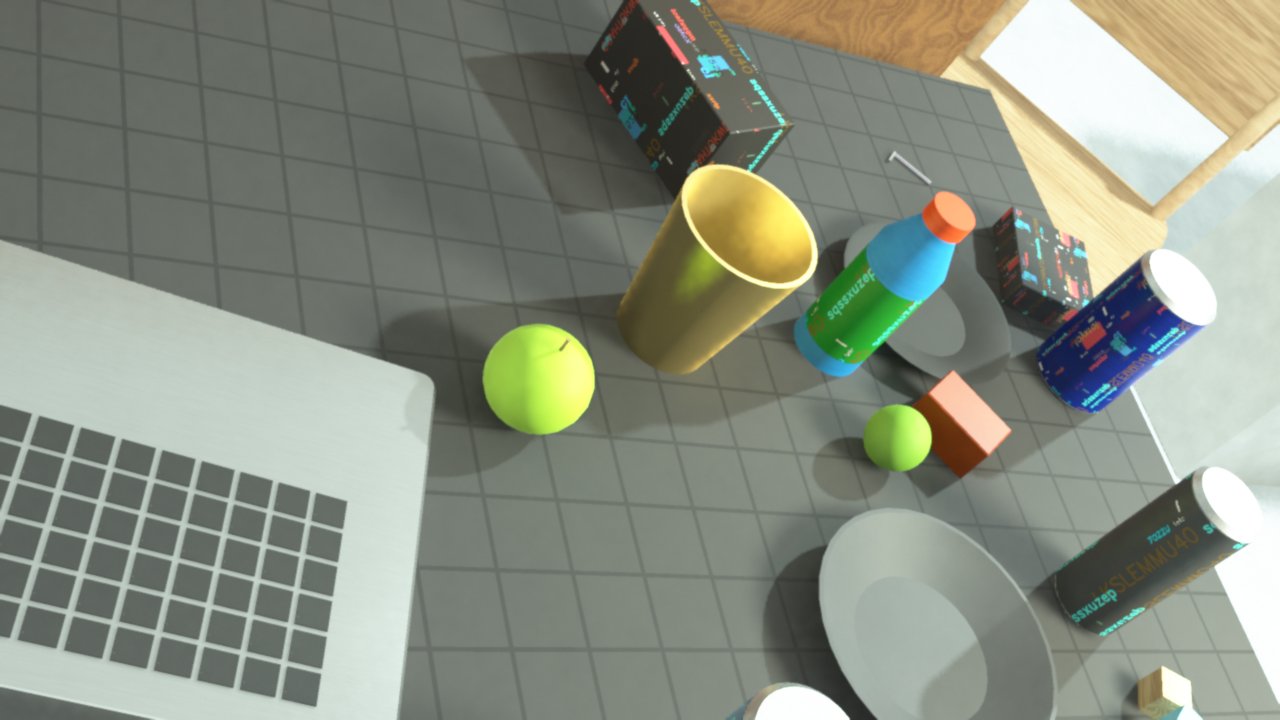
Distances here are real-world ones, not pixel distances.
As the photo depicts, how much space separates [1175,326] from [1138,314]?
0.026 meters

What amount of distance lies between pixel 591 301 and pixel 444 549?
22.0cm

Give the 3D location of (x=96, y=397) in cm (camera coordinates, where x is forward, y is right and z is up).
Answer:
(71.2, -25.8, -1.8)

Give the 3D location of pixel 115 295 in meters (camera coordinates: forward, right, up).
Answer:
(0.750, -0.263, 0.032)

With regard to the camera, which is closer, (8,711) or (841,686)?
(8,711)

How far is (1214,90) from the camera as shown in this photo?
2175 mm

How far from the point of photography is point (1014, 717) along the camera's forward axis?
0.879 meters

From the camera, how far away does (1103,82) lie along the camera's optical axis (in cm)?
355.7

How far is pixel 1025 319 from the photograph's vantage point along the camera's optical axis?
1151 mm

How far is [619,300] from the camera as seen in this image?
94.4 cm

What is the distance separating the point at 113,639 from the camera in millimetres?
647

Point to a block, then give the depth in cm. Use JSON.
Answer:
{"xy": [1162, 693], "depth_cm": 94.1}

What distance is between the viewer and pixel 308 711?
26.42 inches

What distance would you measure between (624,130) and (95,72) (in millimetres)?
359

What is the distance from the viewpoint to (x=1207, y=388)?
2.710 meters

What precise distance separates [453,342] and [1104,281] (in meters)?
1.481

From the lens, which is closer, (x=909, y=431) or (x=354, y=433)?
(x=354, y=433)

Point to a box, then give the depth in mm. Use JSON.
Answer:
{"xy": [686, 89], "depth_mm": 999}

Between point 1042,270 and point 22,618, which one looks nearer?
point 22,618
